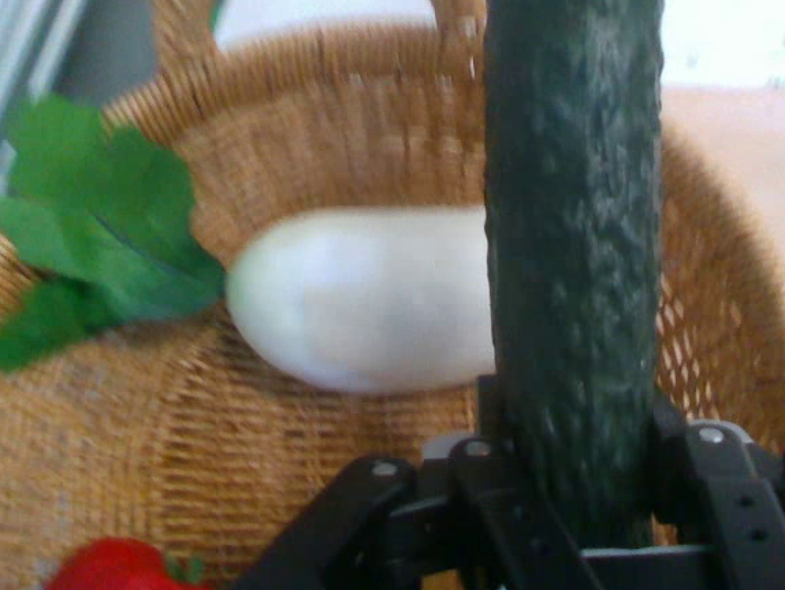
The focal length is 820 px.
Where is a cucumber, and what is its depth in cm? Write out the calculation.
Position in the image: (573, 227)
Edges: (489, 248), (660, 250)
Apparent size = √((660 - 489)² + (250 - 248)²) = 171 px
Physical size ≈ 2.8 cm
Depth = focal length · physical size / apparent size = 820 · 2.8 / 171 = 13.4 cm
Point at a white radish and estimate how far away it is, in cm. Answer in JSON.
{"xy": [364, 296], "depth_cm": 25.9}
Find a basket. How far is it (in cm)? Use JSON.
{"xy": [316, 160], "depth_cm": 32.0}
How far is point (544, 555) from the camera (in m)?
0.102
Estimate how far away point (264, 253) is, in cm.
26.7
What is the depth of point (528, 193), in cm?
13.4
